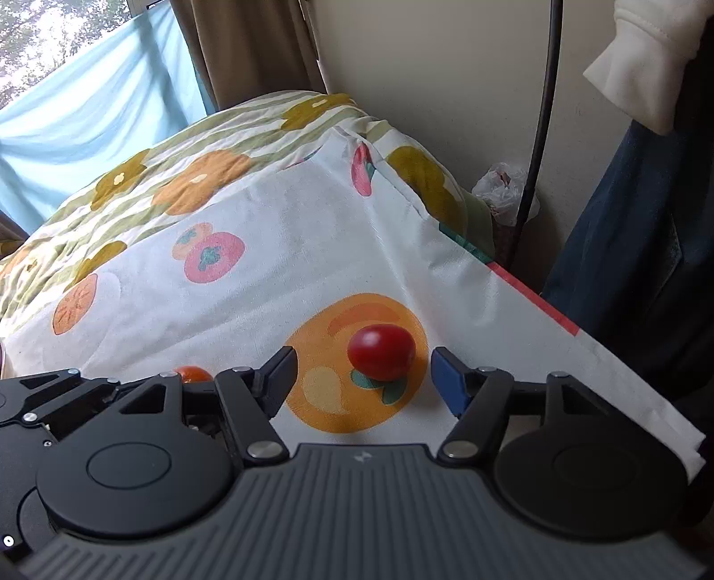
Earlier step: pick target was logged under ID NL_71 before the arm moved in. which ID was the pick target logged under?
NL_71
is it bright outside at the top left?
Yes, it's bright
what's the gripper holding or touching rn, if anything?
It isn't holding anything; the jaws are open with a red tomato sitting between them.
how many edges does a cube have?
12 edges
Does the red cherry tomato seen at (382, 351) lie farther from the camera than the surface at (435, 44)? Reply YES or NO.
NO.
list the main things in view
tomatoes, fruit-print cloth, floral bedding, curtain, plastic bag, part of a person
